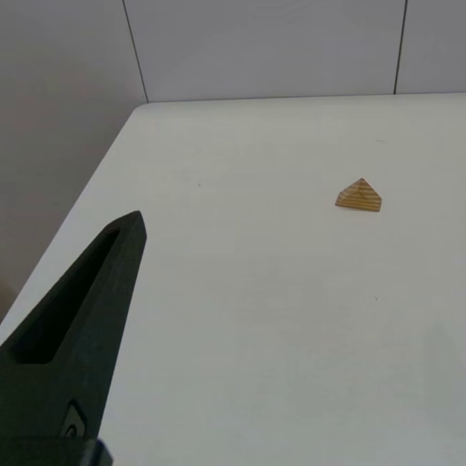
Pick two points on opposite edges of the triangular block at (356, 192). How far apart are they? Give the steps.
True span ≈ 4.1 cm
Endpoints: (342, 191), (380, 196)
Span in the image = √((380 − 342)² + (196 − 191)²) = 38 px
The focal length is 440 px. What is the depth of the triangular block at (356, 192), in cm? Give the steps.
Distance = focal length × true span ÷ span in the image = 440 × 4.1 ÷ 38 = 47.5 cm
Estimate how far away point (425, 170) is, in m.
0.528
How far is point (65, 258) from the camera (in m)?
0.435
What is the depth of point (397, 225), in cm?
45.4
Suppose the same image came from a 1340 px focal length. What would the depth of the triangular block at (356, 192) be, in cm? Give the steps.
Distance = focal length × true span ÷ span in the image = 1340 × 4.1 ÷ 38 = 144.6 cm
